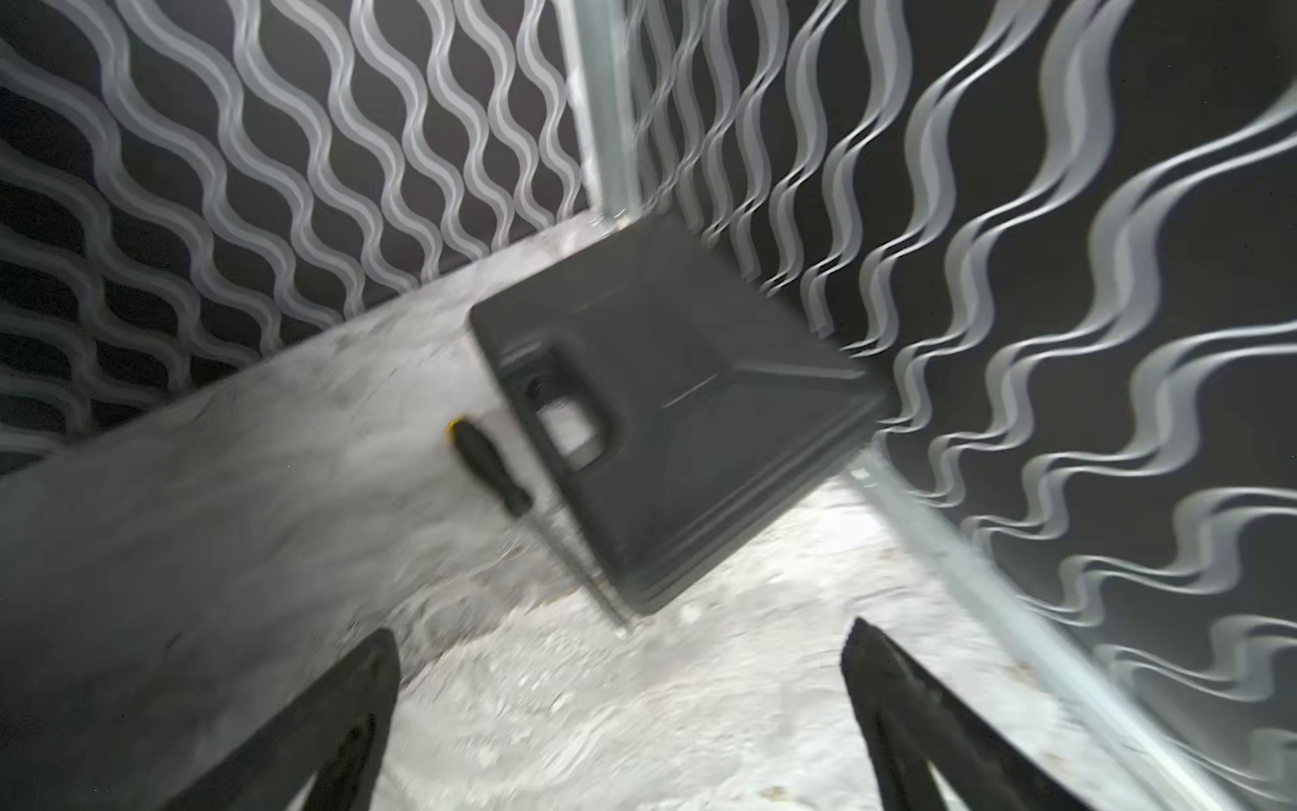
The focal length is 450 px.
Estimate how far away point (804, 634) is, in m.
0.249
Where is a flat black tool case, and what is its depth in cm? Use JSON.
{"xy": [673, 420], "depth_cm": 26.8}
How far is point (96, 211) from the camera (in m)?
0.337
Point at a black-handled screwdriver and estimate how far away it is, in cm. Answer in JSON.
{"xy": [488, 461], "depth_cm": 31.5}
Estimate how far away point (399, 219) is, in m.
0.446
